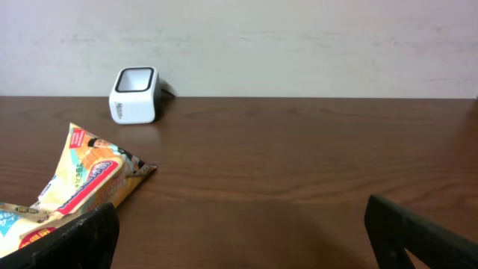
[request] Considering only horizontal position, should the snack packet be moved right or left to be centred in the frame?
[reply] Right
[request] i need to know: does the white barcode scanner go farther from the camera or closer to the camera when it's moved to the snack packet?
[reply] Closer
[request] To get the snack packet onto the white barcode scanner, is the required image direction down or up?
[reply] Up
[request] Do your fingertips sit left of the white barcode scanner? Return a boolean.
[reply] False
